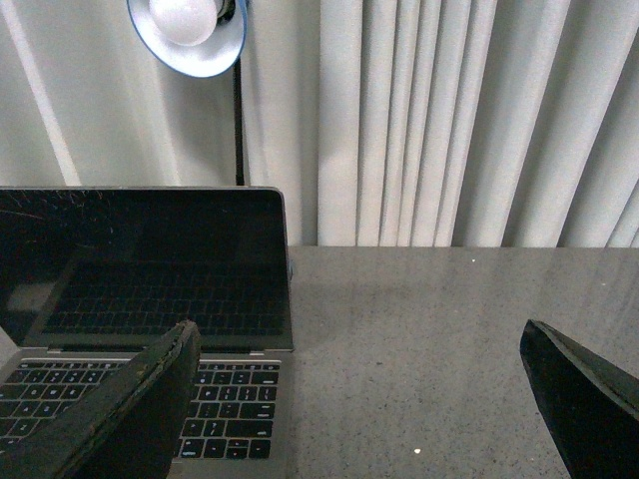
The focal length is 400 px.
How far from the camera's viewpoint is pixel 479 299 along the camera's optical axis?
52.4 cm

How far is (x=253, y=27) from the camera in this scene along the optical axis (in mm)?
465

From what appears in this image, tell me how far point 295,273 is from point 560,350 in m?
0.498

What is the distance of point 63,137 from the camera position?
21.13 inches

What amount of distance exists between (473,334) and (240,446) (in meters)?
0.289

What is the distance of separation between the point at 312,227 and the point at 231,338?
28.2 centimetres

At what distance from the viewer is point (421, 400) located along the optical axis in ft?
1.275

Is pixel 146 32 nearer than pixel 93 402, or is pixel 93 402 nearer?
pixel 93 402

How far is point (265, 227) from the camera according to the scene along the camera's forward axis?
32.8 centimetres

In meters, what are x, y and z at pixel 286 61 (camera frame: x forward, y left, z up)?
(0.497, 0.043, 0.230)

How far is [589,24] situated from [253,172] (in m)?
0.464

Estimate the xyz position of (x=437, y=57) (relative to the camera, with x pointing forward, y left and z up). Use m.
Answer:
(0.481, -0.143, 0.228)

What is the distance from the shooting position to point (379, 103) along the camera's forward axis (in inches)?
19.91

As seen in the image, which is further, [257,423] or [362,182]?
[362,182]

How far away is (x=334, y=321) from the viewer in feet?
1.602

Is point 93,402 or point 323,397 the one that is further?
point 323,397

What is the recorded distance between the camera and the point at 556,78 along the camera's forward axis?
0.525m
